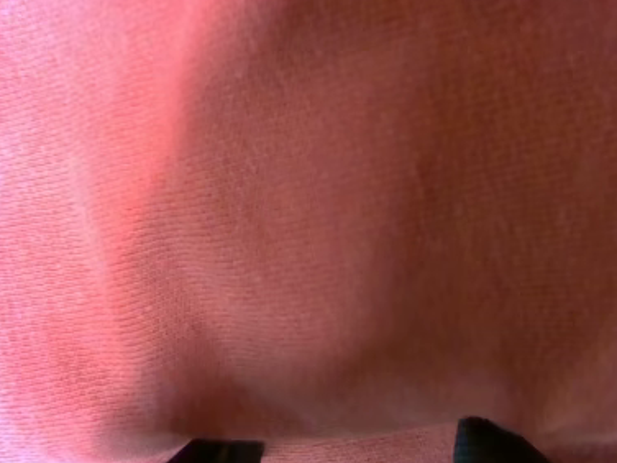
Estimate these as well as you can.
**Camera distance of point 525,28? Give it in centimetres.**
6.9 cm, roughly.

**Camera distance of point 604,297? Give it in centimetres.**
7.5 cm, roughly.

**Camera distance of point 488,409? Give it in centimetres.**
8.3 cm, roughly.

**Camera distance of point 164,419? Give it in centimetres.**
8.8 cm, roughly.

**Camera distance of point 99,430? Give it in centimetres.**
8.9 cm, roughly.

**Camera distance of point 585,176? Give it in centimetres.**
7.3 cm, roughly.

